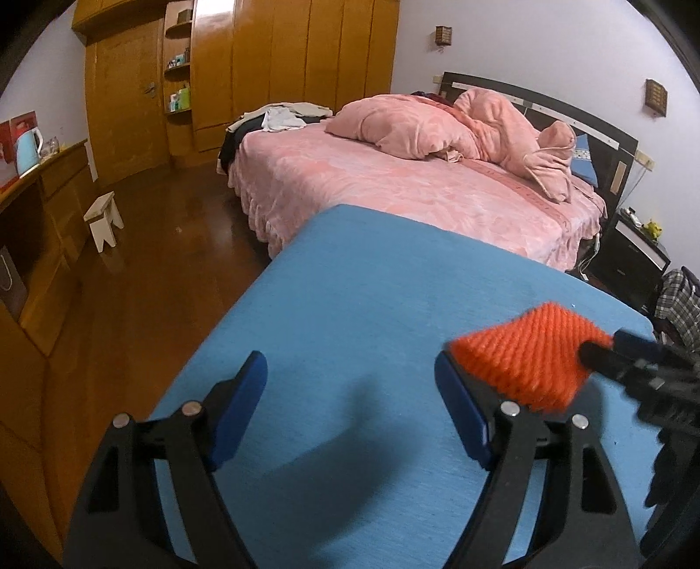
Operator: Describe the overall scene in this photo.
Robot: A gripper reaches over a blue surface with a crumpled, textured cloth on it, and a second dark gripper is visible at the right edge. Behind it is a bedroom with an unmade bed, wooden wardrobes and a dark wooden floor. A small stool stands on the floor to the left.
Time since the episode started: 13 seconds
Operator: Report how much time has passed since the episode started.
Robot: 13 seconds have passed since the episode started.
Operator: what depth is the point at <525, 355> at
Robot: The point at <525, 355> sits about 16.3 centimetres away.
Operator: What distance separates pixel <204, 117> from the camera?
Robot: Looks like 193.4 centimetres.
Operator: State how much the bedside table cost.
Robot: The photo can't show what the bedside table cost.
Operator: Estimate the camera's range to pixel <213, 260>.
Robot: Maybe 113.1 centimetres.
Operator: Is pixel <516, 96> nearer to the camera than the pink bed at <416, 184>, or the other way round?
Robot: That's the pink bed at <416, 184>.
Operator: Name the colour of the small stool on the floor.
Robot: White or cream
